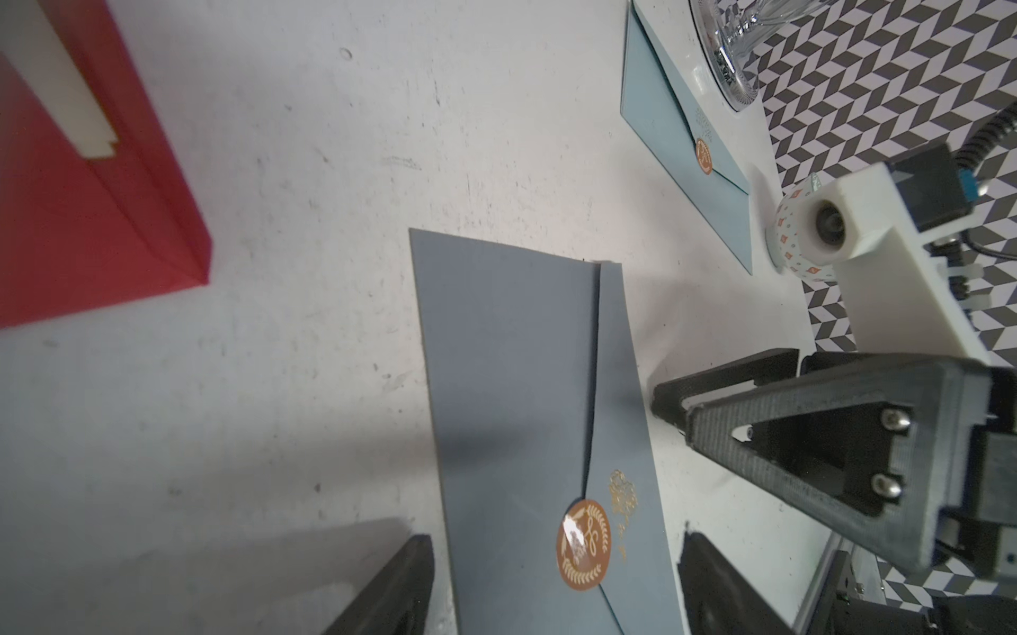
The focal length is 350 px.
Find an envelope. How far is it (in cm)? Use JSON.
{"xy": [662, 111], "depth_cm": 27.8}
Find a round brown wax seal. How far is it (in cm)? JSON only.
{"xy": [584, 532], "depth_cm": 14.3}
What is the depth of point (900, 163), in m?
0.139
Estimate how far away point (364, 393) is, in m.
0.098
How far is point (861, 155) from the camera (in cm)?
53.1
